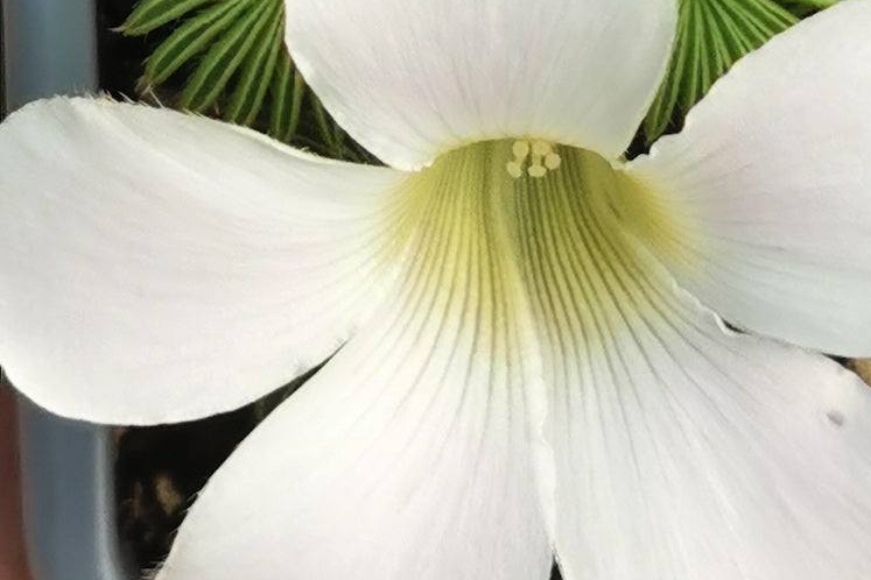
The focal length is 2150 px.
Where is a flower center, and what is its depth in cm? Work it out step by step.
Position in the image: (534, 239)
Endpoints: (394, 220), (672, 250)
Span in pixels = √((672 - 394)² + (250 - 220)²) = 280 px
Real span ≈ 1.1 cm
Depth = focal length × real span / span in pixels = 2150 × 1.1 / 280 = 8.4 cm
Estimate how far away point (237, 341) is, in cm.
7.4
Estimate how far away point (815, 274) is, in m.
0.075
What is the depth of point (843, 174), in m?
0.072
